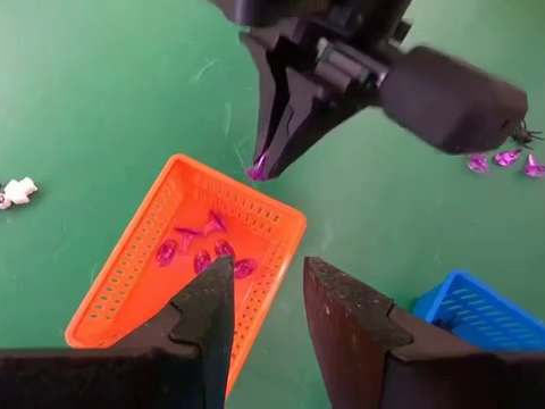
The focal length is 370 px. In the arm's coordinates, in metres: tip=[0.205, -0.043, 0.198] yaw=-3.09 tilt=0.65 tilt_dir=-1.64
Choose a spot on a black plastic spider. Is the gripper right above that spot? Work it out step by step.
Black plastic spider: at (525, 136)
Spot straight below the gripper: (227, 302)
Error right in the image ≈ 0.292 m
Error up in the image ≈ 0.157 m
Image right, in the arm's axes = (cos(yaw), sin(yaw)) = (cos(-3.09), sin(-3.09)) = (-0.999, -0.052)
Image up, in the arm's axes = (-sin(yaw), cos(yaw)) = (0.052, -0.999)
Move = error right * image right + error up * image up = 0.292 * (-0.999, -0.052) + 0.157 * (0.052, -0.999) = (-0.284, -0.172) m
Target = tip + move = (0.205, -0.043) + (-0.284, -0.172) = (-0.079, -0.215) m
Length of the move = sqrt((-0.284)^2 + (-0.172)^2) = 0.332 m
Lined up (within 0.02 m)? 0.332 >= 0.02, so no
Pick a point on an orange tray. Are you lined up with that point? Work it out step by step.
Orange tray: at (134, 288)
Spot straight below the gripper: (227, 302)
Error right in the image ≈ -0.076 m
Error up in the image ≈ 0.011 m
Image right, in the arm's axes = (cos(yaw), sin(yaw)) = (cos(-3.09), sin(-3.09)) = (-0.999, -0.052)
Image up, in the arm's axes = (-sin(yaw), cos(yaw)) = (0.052, -0.999)
Move = error right * image right + error up * image up = -0.076 * (-0.999, -0.052) + 0.011 * (0.052, -0.999) = (0.076, -0.007) m
Target = tip + move = (0.205, -0.043) + (0.076, -0.007) = (0.281, -0.050) m
Length of the move = sqrt(0.076^2 + (-0.007)^2) = 0.076 m
Lined up (within 0.02 m)? 0.076 >= 0.02, so no
